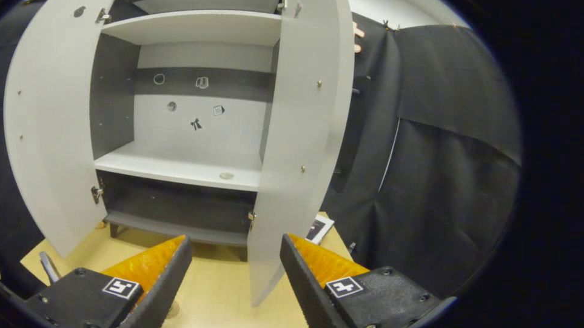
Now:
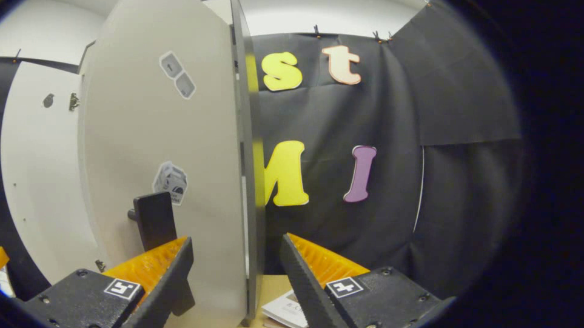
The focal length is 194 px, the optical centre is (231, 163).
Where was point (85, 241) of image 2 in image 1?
[85, 164]
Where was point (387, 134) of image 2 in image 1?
[370, 100]
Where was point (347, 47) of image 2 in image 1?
[356, 23]
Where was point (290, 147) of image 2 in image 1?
hidden
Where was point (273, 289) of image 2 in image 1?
hidden
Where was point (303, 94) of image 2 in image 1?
hidden
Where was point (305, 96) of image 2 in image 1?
hidden
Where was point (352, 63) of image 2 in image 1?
[356, 36]
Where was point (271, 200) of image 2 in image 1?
hidden
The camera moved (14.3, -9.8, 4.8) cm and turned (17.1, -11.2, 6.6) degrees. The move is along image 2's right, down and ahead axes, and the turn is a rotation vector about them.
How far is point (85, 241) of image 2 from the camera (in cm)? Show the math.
In image 1: (85, 164)
Lens distortion: too large to triangulate
Estimated depth ≈ 42.3 cm
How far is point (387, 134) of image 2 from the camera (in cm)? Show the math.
In image 1: (370, 100)
Lens distortion: too large to triangulate
Estimated depth ≈ 66.4 cm
